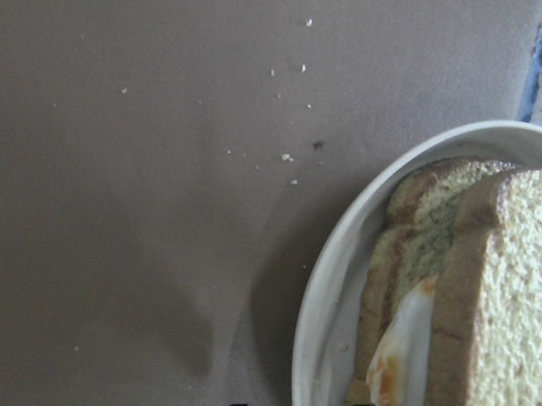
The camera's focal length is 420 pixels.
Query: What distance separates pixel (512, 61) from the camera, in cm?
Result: Approx. 21.6 cm
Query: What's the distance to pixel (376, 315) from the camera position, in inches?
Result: Approx. 7.2 in
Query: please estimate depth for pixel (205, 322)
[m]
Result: Approx. 0.172 m
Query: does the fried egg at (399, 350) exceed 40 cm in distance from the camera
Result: Nope
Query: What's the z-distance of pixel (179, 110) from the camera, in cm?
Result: Approx. 16.3 cm
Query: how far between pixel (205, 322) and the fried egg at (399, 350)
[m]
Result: Approx. 0.078 m
